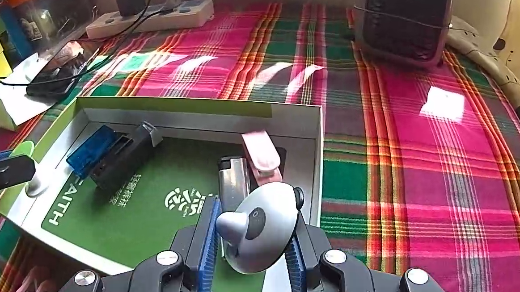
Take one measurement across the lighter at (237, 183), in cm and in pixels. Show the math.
Real span ≈ 2.1 cm
Endpoints: (219, 184), (249, 183)
Apparent span = √((249 − 219)² + (184 − 183)²) = 30 px
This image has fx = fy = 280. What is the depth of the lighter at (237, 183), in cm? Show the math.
Depth = focal length × real span / apparent span = 280 × 2.1 / 30 = 19.6 cm
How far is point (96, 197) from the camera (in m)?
0.199
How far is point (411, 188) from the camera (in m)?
0.182
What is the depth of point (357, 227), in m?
0.166
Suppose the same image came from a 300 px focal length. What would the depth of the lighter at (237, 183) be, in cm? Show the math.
Depth = focal length × real span / apparent span = 300 × 2.1 / 30 = 21.0 cm
